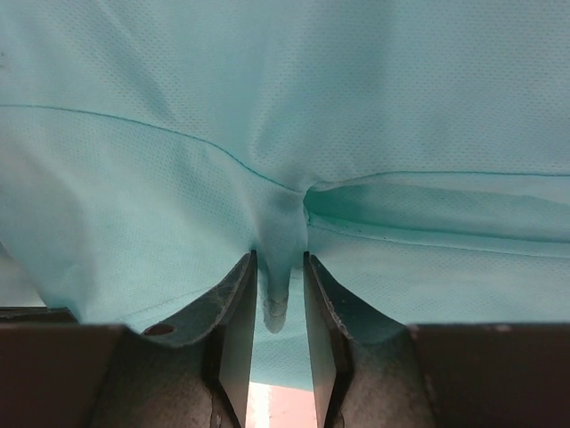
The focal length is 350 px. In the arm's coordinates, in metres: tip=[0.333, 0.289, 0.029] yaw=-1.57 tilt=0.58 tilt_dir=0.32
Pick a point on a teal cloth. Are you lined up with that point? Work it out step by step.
Teal cloth: pixel (385, 137)
Going straight down, the gripper lands at: (281, 258)
Gap right in the image ≈ 0.039 m
Gap up in the image ≈ 0.053 m
Image right, in the arm's axes = (cos(yaw), sin(yaw)) = (cos(-1.57), sin(-1.57)) = (0.001, -1.000)
Image up, in the arm's axes = (-sin(yaw), cos(yaw)) = (1.000, 0.001)
Move = gap right * image right + gap up * image up = 0.039 * (0.001, -1.000) + 0.053 * (1.000, 0.001) = (0.053, -0.039) m
Goal = tip + move = (0.333, 0.289) + (0.053, -0.039) = (0.386, 0.250) m
Length of the move = sqrt(0.053^2 + (-0.039)^2) = 0.066 m
Lined up (within 0.02 m)? 0.066 >= 0.02, so no
